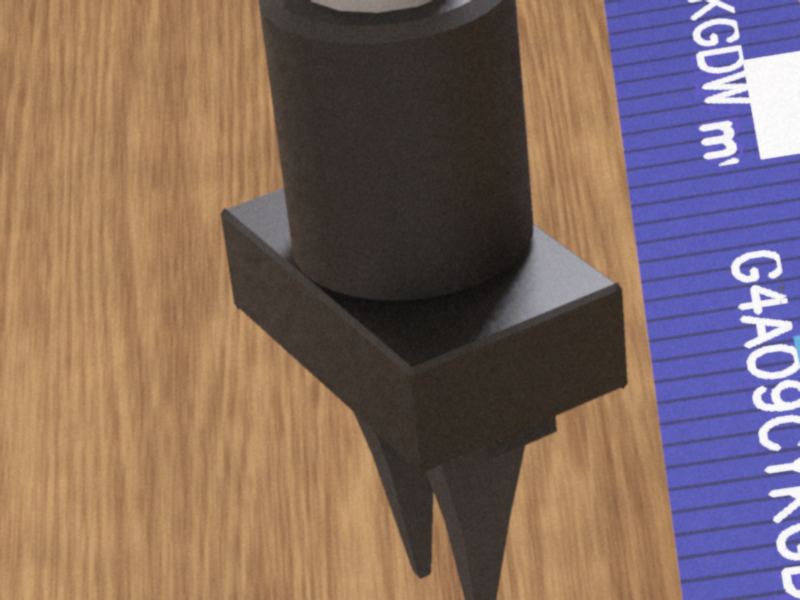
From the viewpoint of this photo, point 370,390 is 0.6 m away.
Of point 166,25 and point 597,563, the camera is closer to point 597,563.
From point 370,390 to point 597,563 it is 1.4 m.
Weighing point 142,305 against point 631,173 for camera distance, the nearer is point 631,173.
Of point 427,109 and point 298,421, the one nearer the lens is point 427,109.
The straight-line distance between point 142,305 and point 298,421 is 0.2 m.
